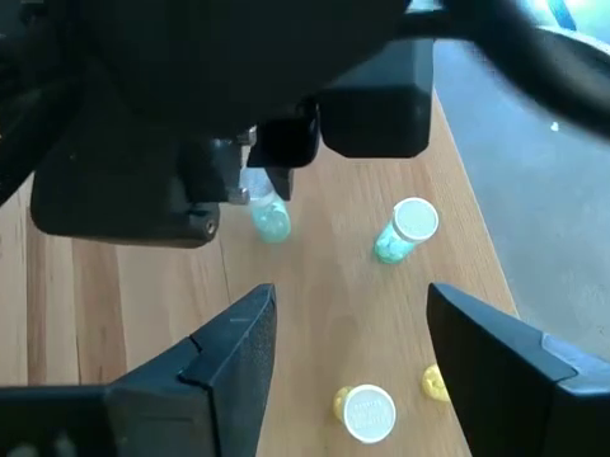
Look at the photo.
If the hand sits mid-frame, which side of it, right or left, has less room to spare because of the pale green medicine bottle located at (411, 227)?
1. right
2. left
1
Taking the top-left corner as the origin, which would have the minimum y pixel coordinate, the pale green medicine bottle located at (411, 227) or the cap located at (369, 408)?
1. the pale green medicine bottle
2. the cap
1
